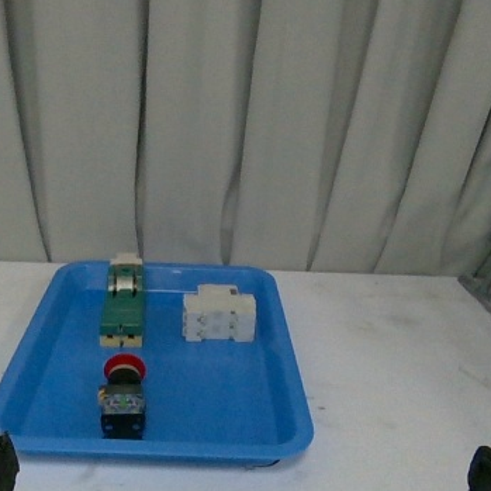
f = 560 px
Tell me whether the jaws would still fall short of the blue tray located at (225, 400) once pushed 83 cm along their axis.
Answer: no
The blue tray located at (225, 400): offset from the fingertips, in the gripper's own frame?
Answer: right: 3.2 cm; down: 25.8 cm; forward: 34.5 cm
